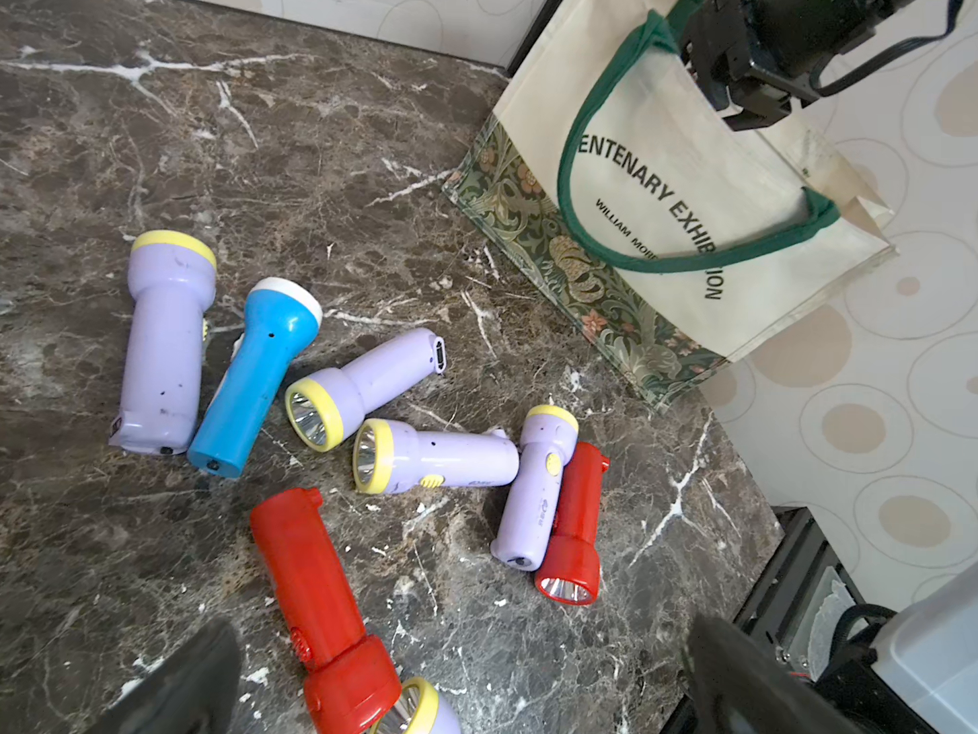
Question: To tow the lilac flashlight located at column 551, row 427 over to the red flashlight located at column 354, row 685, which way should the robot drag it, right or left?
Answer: Left

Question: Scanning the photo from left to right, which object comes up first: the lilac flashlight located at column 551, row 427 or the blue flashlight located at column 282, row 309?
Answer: The blue flashlight

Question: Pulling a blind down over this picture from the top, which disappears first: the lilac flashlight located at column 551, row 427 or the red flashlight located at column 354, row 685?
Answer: The lilac flashlight

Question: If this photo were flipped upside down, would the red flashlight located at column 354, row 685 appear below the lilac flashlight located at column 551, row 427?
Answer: No

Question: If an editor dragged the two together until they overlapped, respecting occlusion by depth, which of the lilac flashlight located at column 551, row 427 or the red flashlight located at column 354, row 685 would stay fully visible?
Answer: The red flashlight

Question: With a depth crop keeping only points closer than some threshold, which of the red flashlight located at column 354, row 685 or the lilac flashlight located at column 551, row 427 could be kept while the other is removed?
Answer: The red flashlight

